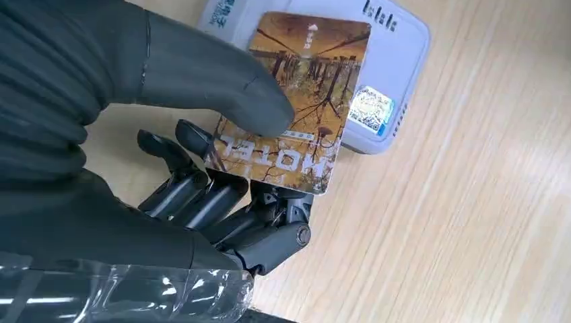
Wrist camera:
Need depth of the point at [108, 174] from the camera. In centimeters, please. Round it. 18 centimeters
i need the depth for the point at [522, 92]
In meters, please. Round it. 0.23 meters
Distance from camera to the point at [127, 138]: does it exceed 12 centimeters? yes
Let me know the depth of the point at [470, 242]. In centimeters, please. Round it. 23 centimeters
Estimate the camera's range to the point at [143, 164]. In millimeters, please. 185 millimeters
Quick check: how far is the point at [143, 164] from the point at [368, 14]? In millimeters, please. 162 millimeters
